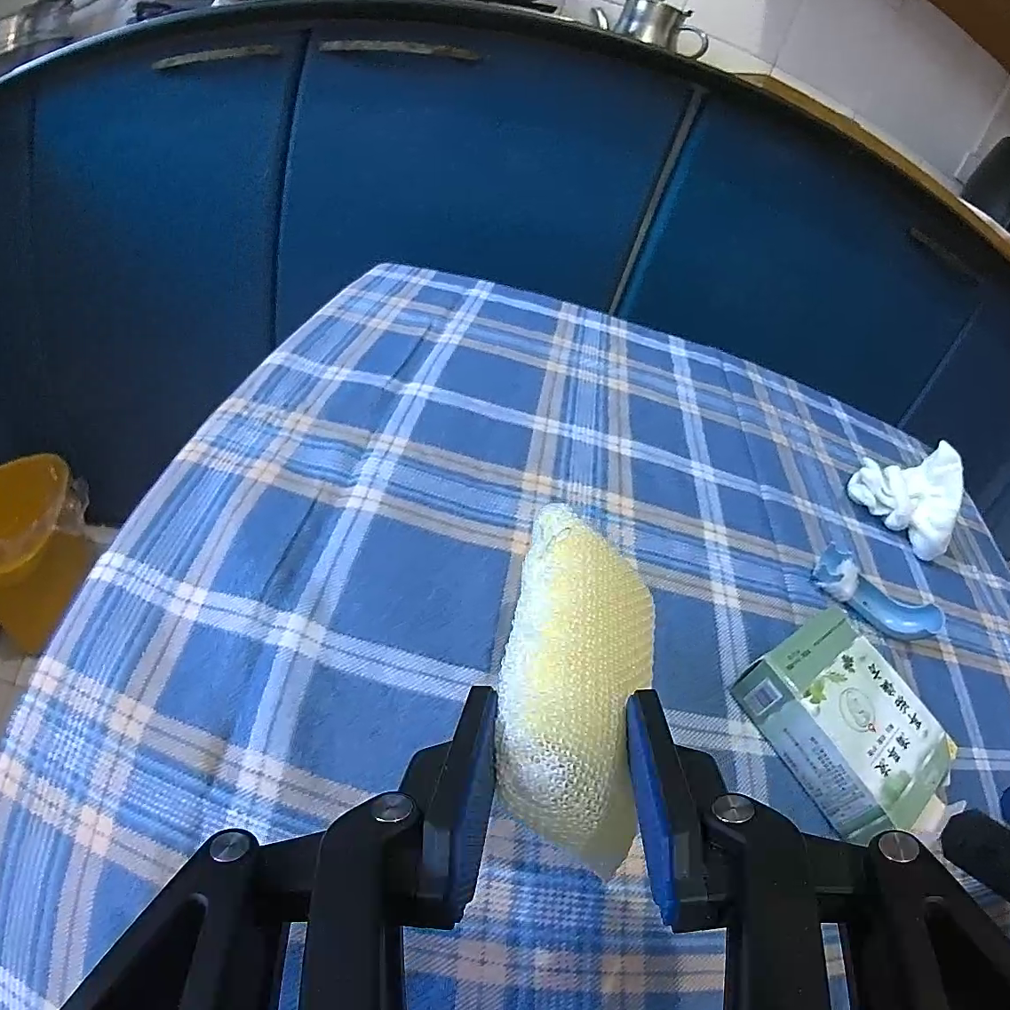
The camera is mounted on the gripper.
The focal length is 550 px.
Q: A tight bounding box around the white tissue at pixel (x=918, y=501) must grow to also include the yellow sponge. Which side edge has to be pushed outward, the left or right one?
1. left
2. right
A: 1
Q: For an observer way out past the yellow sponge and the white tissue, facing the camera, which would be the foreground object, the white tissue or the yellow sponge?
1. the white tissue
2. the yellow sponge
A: 1
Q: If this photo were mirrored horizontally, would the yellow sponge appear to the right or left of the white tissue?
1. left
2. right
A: 2
